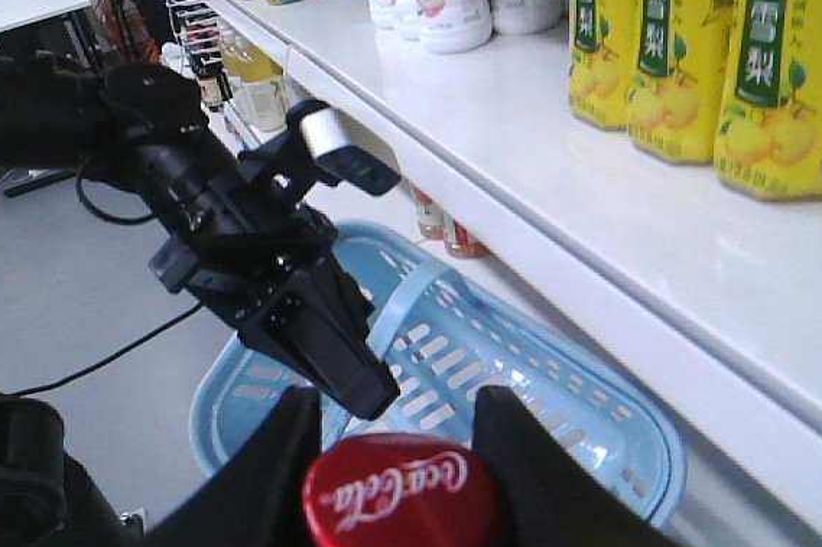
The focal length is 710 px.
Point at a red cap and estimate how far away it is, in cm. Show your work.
Position in the image: (402, 507)
Edge pixels: (306, 516), (500, 516)
Span in the image = 500 - 306 = 194 px
True span: about 2.5 cm
Distance = focal length * true span / span in the image = 710 * 2.5 / 194 = 9.1 cm
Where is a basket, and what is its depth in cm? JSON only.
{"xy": [447, 337], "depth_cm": 56.5}
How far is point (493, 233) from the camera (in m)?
0.41
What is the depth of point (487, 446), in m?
0.10
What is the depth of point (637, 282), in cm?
33.0
